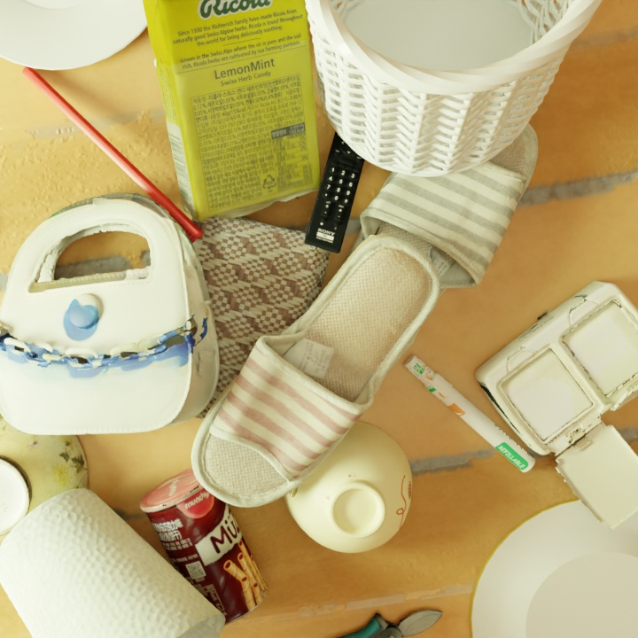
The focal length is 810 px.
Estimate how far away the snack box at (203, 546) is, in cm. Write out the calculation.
Edge pixels: (171, 477), (245, 615)
True size ≈ 13.8 cm
Apparent size = sqrt((245 - 171)^2 + (615 - 477)^2) = 157 px
Depth = focal length * true size / apparent size = 810 * 13.8 / 157 = 71.2 cm
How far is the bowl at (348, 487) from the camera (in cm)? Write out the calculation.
Edge pixels: (400, 446), (310, 538)
True size ≈ 11.2 cm
Apparent size = sqrt((400 - 310)^2 + (538 - 446)^2) = 129 px
Depth = focal length * true size / apparent size = 810 * 11.2 / 129 = 70.3 cm
